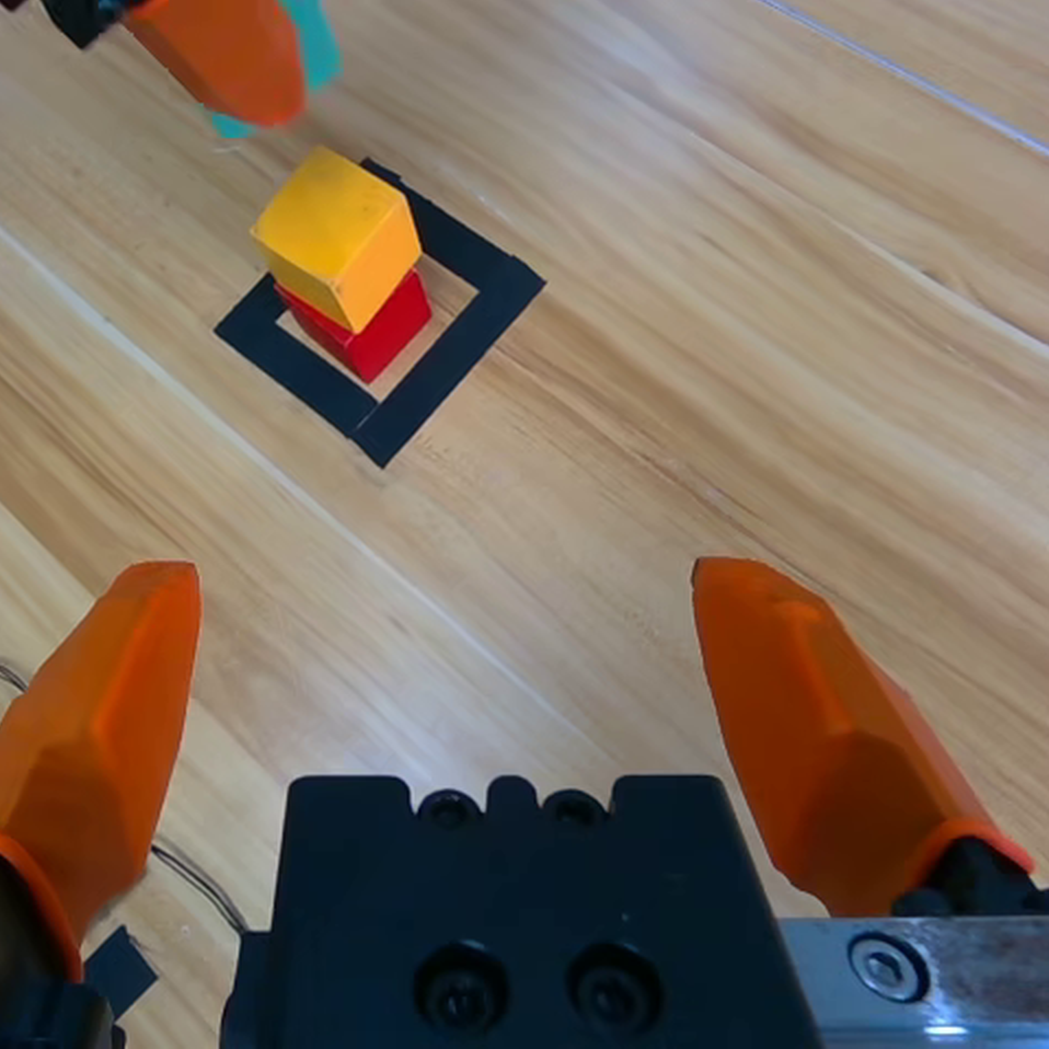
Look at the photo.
Q1. The gripper's maximum opening is 12 centimeters. Is the yellow cube near (338,239) too wide to go between the fingers?
1) Yes 2) No
A1. 2

Q2. Does the red cube near (366,349) need moving right or left to be centred horizontally in the frame?
1) left 2) right
A2. 2

